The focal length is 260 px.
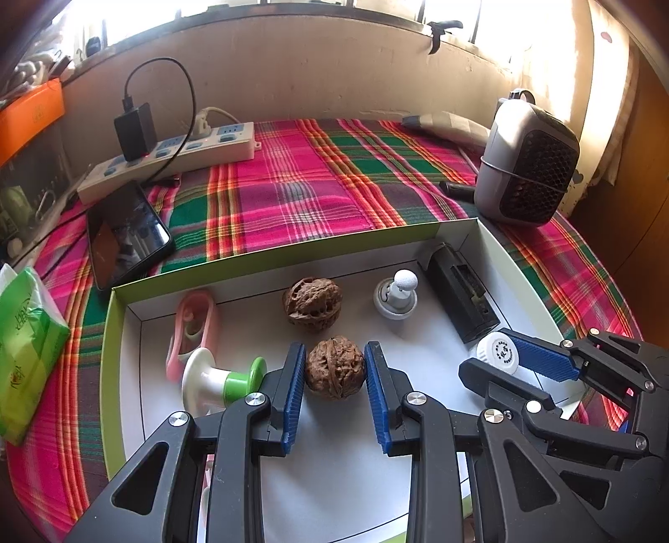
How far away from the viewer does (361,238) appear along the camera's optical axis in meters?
0.142

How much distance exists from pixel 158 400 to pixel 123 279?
3.74 inches

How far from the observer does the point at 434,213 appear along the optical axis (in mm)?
224

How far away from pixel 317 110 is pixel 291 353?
434 millimetres

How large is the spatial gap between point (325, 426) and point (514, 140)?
0.251 metres

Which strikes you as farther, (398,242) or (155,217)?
(155,217)

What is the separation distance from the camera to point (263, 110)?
35.1 centimetres

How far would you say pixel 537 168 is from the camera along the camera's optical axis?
16.7 cm

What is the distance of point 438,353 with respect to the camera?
137 millimetres

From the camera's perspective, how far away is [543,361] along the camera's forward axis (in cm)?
10.1

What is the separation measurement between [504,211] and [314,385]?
23.1 centimetres

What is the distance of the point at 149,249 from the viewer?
0.156 m

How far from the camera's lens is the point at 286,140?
0.980ft

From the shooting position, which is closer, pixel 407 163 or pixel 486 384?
pixel 486 384

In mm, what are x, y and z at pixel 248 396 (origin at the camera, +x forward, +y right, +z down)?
(79, -29, 38)

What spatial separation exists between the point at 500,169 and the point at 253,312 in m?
0.231

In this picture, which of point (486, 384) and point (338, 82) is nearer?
point (486, 384)

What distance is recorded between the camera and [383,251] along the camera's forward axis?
15.6cm

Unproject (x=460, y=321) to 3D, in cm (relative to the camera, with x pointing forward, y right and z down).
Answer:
(14.0, 7.6, 2.3)

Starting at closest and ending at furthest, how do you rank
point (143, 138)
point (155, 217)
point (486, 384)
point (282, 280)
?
point (486, 384) < point (282, 280) < point (155, 217) < point (143, 138)

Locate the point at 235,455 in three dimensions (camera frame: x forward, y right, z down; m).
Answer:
(0.053, -0.026, 0.045)

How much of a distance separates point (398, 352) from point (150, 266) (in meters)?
0.179

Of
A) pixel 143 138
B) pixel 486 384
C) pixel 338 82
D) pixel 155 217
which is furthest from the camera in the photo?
pixel 338 82
